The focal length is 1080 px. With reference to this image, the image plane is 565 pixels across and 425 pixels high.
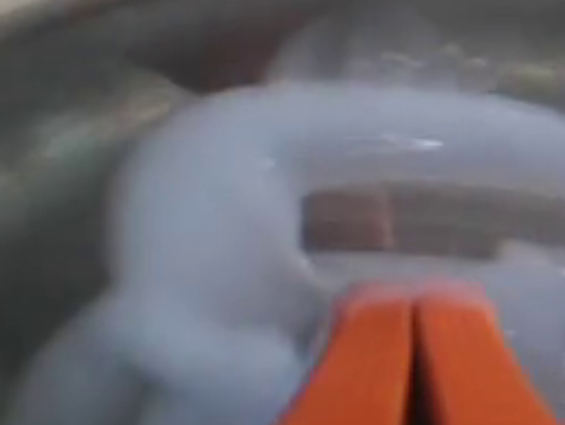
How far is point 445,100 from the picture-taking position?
14.7 cm

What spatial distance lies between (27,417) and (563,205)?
78 mm

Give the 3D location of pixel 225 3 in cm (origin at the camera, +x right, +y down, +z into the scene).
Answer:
(-0.7, -2.7, 13.8)

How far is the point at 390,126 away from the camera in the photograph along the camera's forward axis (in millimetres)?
147

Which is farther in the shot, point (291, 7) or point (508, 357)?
point (291, 7)

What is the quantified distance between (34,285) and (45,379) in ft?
0.04

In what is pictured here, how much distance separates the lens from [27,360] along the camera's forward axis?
15.0 centimetres

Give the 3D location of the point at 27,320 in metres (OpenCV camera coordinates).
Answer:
(-0.033, 0.014, 0.149)

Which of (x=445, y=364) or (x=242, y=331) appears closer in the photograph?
(x=445, y=364)

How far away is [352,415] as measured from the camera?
9.1 cm

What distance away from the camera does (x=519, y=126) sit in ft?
0.49

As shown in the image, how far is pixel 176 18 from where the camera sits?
0.452ft

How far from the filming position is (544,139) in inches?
5.91

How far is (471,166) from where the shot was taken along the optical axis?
15.0 cm

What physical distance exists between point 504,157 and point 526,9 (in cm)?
2.2

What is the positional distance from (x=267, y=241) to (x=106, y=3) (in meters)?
0.04

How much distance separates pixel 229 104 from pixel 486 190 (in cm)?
3.8

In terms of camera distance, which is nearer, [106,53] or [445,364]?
[445,364]

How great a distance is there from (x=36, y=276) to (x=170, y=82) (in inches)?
1.20

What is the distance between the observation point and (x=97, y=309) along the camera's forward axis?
15.0 centimetres

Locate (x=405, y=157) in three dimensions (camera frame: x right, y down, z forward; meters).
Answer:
(0.017, -0.007, 0.149)
